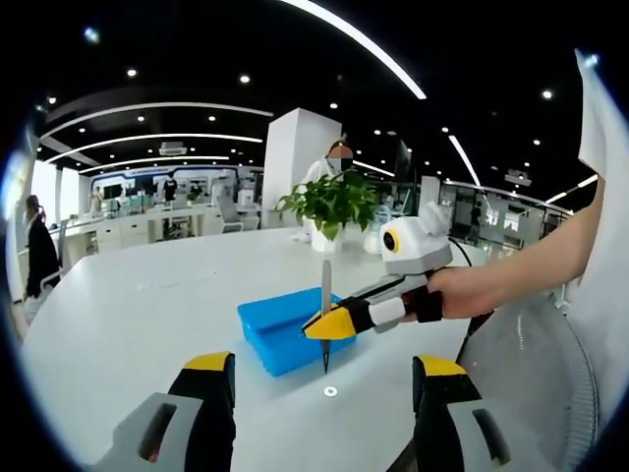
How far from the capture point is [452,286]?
0.190m

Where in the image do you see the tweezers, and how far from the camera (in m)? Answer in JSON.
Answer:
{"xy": [326, 294], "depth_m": 0.209}

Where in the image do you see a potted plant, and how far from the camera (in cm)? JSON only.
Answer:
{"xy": [330, 203], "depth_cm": 71.1}

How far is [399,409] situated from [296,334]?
20.2cm

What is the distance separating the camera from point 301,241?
998mm

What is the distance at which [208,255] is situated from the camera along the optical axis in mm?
694

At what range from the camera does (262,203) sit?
368.4 cm

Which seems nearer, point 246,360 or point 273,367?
point 273,367

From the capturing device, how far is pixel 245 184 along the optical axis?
16.368 feet

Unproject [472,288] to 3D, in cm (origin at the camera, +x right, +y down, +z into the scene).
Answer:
(15.5, 3.4, 18.0)

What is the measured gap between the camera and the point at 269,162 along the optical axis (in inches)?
133.95

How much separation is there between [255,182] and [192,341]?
215.18 inches

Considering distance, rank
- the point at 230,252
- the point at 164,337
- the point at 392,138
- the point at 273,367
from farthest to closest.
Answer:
the point at 392,138 > the point at 230,252 > the point at 164,337 > the point at 273,367

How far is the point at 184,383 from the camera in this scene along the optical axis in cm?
6.0

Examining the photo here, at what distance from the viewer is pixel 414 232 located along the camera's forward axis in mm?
206

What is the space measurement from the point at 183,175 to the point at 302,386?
5.897 meters

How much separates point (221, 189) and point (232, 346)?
3.252m

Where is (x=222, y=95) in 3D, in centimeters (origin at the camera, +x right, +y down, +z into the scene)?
(-166.5, -257.6, 226.8)

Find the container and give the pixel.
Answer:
(266,339)

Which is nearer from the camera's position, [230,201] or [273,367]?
[273,367]
